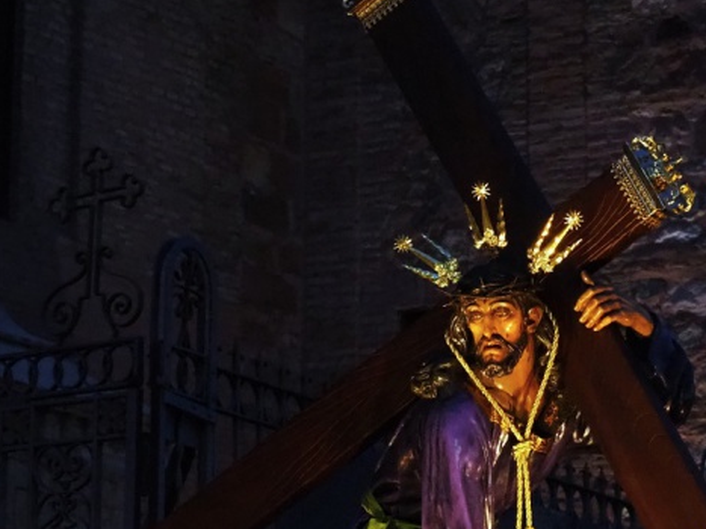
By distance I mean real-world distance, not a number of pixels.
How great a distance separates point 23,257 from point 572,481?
3.72m

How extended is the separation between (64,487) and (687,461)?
7.09 m

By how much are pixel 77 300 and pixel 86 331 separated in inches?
13.3

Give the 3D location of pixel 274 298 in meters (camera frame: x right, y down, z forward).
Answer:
(-0.48, 0.21, 20.73)

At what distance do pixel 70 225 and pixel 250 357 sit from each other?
4.37ft

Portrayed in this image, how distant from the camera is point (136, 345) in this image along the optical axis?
16211mm

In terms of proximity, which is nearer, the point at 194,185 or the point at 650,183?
the point at 650,183

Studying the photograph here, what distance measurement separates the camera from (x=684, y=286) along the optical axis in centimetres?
1970

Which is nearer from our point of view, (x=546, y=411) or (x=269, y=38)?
(x=546, y=411)

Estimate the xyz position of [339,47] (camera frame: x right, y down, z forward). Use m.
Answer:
(-0.08, -1.36, 21.25)

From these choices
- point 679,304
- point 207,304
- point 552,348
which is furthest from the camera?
point 679,304

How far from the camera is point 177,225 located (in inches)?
796

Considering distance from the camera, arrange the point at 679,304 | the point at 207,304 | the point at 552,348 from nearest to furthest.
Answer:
the point at 552,348 < the point at 207,304 < the point at 679,304

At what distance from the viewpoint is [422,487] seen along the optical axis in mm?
9966

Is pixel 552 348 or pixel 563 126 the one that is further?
pixel 563 126

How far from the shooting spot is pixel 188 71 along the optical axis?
2064 cm

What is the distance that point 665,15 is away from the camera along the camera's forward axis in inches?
791

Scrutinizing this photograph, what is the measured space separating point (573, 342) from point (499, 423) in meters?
0.33

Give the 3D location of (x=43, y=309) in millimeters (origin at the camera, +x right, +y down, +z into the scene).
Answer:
(-1725, 248, 18985)

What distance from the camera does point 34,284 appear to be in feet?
63.7

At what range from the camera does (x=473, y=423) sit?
10.0 meters

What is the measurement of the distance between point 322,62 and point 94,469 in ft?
18.0

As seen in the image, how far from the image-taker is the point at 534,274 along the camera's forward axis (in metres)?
10.1
